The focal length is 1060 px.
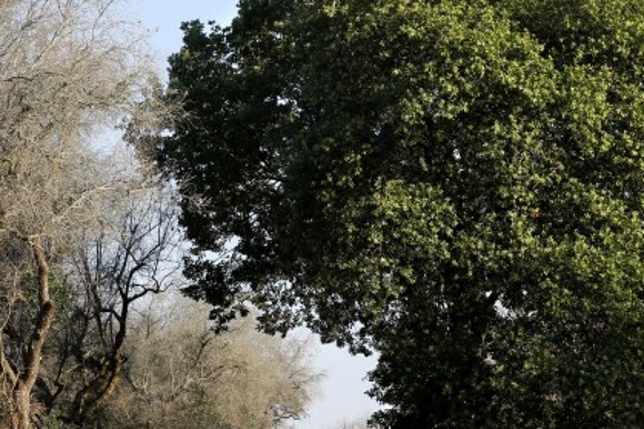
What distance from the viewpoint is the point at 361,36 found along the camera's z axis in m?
19.7

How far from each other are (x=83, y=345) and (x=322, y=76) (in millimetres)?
18957

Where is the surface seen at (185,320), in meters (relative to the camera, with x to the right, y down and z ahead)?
(-6.14, 4.76, 47.22)

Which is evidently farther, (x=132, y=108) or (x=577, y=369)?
(x=132, y=108)

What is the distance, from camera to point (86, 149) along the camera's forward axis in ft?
72.0

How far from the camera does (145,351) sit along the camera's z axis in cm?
4268

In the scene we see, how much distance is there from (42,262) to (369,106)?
26.1 ft

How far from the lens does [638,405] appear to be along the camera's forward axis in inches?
728

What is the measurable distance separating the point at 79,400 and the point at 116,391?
8982 millimetres

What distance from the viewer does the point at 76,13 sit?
21922mm

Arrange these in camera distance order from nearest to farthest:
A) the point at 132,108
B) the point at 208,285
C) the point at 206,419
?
the point at 132,108
the point at 208,285
the point at 206,419

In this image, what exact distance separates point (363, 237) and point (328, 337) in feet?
12.4

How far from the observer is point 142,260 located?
3035 centimetres

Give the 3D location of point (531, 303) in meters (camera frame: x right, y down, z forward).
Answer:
(3.68, 1.58, 19.06)

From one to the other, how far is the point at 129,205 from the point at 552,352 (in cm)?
975

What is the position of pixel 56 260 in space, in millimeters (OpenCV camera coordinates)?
(-6879, 1192, 27035)

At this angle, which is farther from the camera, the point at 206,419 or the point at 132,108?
the point at 206,419

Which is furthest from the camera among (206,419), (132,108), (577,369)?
(206,419)

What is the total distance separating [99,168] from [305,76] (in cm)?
465

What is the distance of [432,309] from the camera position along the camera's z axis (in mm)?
19940

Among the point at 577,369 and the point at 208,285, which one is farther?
the point at 208,285

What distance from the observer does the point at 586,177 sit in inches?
776

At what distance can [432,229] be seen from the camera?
18.5 m
